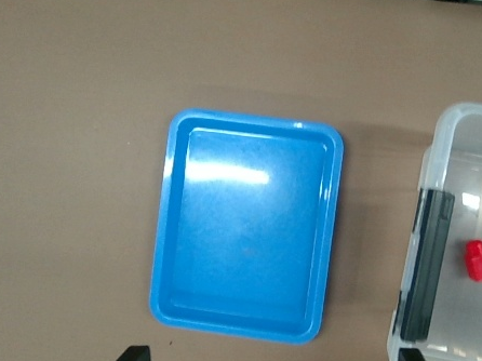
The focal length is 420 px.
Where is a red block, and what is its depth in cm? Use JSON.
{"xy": [481, 266], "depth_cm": 60.9}
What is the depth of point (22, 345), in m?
0.679
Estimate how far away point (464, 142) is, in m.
0.589
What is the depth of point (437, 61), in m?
0.639
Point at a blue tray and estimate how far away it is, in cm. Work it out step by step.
Location: (250, 194)
Edges: (231, 333), (259, 117)
Apparent size = √((259 − 231)² + (333 − 117)²) = 218 px
Actual size ≈ 33.0 cm
Distance from the camera = focal length × actual size / apparent size = 420 × 33.0 / 218 = 63.6 cm
